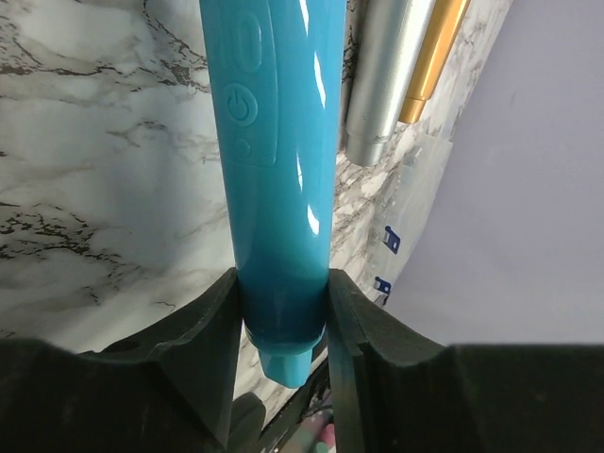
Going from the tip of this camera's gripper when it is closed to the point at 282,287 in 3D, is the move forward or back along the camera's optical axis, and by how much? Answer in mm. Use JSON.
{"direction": "back", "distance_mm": 33}

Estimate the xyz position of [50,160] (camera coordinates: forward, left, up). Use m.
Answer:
(0.090, 0.063, 0.017)

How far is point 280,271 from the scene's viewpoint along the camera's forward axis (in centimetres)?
11.3

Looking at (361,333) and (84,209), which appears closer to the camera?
(361,333)

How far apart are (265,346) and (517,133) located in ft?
2.505

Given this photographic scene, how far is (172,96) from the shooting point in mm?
114

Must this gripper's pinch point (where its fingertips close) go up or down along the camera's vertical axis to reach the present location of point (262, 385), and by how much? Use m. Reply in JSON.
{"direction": "down", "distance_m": 0.123}

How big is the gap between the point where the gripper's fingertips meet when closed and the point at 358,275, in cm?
36.4

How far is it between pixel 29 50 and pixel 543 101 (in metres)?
0.822

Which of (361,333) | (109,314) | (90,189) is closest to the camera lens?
(361,333)

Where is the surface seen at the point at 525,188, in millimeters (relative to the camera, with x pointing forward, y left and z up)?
(731, -440, 85)

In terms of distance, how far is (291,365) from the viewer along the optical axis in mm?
143

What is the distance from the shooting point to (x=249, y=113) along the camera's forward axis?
0.086 metres

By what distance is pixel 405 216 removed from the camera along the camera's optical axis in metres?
0.427

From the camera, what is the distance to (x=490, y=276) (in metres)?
0.795

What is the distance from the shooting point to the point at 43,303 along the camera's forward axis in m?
0.106

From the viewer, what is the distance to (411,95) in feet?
0.904

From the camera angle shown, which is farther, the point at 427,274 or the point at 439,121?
the point at 427,274

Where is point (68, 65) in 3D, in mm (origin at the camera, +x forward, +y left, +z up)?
(85, 55, 38)

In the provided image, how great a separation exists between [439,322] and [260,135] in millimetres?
878

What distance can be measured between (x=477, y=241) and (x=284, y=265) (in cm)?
77.8

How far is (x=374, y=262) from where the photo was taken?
0.497m

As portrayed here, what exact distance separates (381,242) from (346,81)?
25.5cm

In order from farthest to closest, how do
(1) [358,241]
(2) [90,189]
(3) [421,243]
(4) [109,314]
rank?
(3) [421,243] > (1) [358,241] > (4) [109,314] > (2) [90,189]

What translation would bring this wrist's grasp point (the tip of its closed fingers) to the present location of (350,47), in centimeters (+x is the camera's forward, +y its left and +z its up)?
(4.8, -3.1, 11.7)

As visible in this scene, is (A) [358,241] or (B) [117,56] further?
(A) [358,241]

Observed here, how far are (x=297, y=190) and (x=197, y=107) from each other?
0.174 feet
